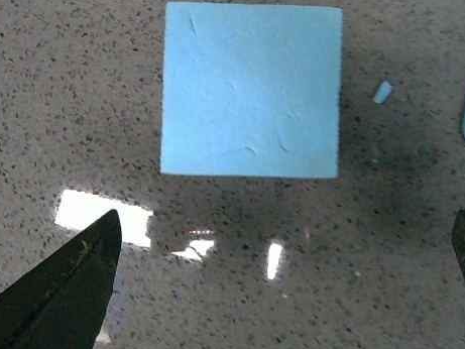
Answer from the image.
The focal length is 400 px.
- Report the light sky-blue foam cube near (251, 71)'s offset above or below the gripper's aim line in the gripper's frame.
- You'd move 0.8in up.
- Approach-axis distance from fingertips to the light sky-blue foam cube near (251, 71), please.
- 1.9in ahead.
